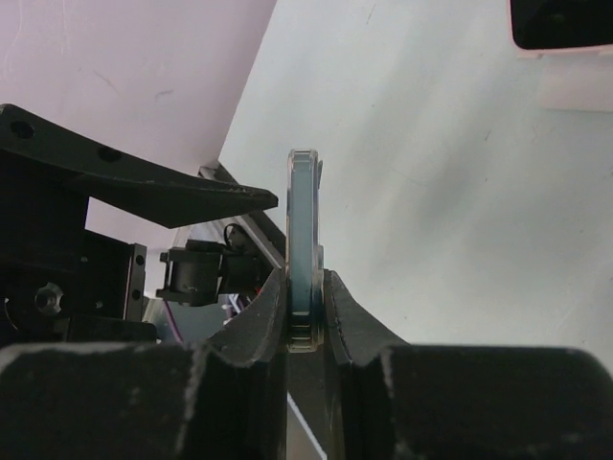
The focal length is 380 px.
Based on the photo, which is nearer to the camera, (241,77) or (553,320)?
(553,320)

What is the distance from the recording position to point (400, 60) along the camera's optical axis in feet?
1.403

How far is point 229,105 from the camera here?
74.7cm

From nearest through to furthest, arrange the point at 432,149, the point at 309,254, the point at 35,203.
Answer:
1. the point at 309,254
2. the point at 35,203
3. the point at 432,149

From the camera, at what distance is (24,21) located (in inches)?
20.69

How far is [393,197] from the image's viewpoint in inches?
16.43

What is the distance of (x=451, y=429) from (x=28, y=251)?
0.611 feet

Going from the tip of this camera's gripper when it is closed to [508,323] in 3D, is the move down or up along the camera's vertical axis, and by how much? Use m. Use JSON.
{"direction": "down", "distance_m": 0.060}

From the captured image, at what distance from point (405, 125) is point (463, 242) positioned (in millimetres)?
148

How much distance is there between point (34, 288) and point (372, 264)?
32.7cm

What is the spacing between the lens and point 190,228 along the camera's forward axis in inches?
31.25

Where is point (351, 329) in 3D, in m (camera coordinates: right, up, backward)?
(0.009, -0.022, -0.085)

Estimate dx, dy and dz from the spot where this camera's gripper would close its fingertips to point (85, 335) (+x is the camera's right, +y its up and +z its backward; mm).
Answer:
(-105, -32, -26)

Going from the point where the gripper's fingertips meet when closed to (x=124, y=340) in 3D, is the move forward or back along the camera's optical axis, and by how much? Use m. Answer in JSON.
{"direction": "forward", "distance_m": 0.042}

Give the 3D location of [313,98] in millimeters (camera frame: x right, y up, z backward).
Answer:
(4, 193, -538)

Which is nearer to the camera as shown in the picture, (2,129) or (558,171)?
(2,129)

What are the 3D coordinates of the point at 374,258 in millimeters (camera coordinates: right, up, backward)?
(73, -29, -430)

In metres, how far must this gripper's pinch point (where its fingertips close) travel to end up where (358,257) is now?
0.304

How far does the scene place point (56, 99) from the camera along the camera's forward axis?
1.942 ft

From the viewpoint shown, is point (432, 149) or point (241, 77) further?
point (241, 77)

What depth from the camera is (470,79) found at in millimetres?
362

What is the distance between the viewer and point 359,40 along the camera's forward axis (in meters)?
0.480

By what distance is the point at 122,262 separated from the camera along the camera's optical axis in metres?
0.215

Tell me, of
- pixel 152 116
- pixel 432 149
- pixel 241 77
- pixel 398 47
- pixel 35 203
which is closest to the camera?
pixel 35 203

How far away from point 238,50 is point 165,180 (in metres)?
0.610

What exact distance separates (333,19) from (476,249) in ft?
1.251

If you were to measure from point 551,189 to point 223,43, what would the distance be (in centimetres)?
60.2
